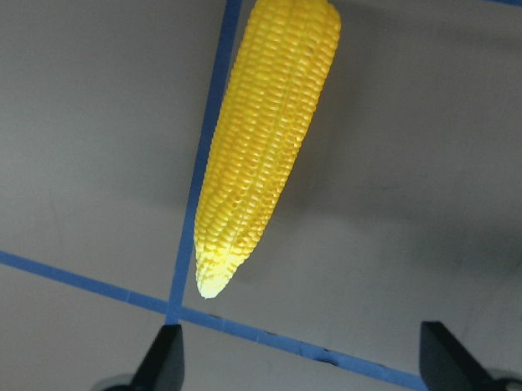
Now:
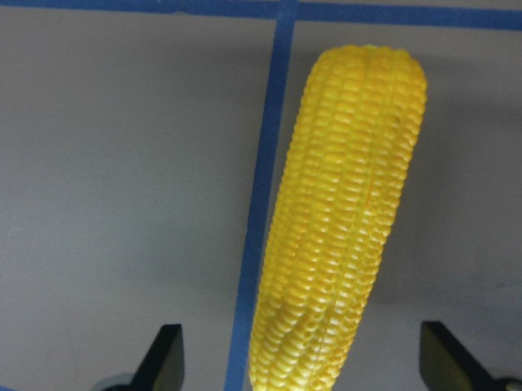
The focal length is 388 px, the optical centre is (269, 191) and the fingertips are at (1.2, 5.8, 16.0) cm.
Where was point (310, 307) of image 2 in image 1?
[237, 185]
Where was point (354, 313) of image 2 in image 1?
[271, 194]
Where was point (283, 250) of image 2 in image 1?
[222, 144]
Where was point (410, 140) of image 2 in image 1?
[322, 67]
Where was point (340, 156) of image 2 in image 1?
[267, 74]
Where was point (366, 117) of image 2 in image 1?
[288, 46]
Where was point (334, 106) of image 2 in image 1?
[266, 35]
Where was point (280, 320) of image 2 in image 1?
[216, 195]
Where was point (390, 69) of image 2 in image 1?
[309, 9]
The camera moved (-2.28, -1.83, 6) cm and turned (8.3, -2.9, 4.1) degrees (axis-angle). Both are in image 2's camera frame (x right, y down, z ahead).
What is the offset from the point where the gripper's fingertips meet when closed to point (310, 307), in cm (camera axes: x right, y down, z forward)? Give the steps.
In image 1: (237, 185)
Lens distortion: small
Corrected for the turn = (237, 185) rotated by (-8.3, 2.9, -4.1) degrees = (258, 243)
Parallax in y = 243 - 307 = -64 px
Pixels from centre = 243 - 191 = 52 px
Depth = (focal length * move down - pixels from centre * move ahead) / parallax = (388 * (-1.83) - 52 * 6) / (-64) = (-710.04 - 312) / (-64) = -1022.04 / (-64) = 16.0 cm
Right of the camera = (x - centre x) * depth / focal length = (310 - 269) * 16.0 / 388 = 1.7 cm
Down from the camera = (y - centre y) * depth / focal length = (307 - 191) * 16.0 / 388 = 4.8 cm
From the fingertips = (right, down, depth) - fingertips = (1.7, 4.8, 16.0) - (1.2, 5.8, 16.0) = (0.5, -1.0, 0.0) cm
If I closed now, would that point be between the fingertips? maybe
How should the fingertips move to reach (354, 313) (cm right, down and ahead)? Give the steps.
In image 1: (271, 194)
Lens distortion: small
Corrected for the turn = (271, 194) rotated by (-8.3, 2.9, -4.1) degrees = (293, 250)
Parallax in y = 250 - 313 = -63 px
Pixels from centre = 250 - 191 = 59 px
Depth = (focal length * move down - pixels from centre * move ahead) / parallax = (388 * (-1.83) - 59 * 6) / (-63) = (-710.04 - 354) / (-63) = -1064.04 / (-63) = 16.9 cm
Right of the camera = (x - centre x) * depth / focal length = (354 - 269) * 16.9 / 388 = 3.7 cm
Down from the camera = (y - centre y) * depth / focal length = (313 - 191) * 16.9 / 388 = 5.3 cm
From the fingertips = (right, down, depth) - fingertips = (3.7, 5.3, 16.9) - (1.2, 5.8, 16.0) = (2.5, -0.5, 0.9) cm
If I closed now, would that point be between the fingertips? maybe
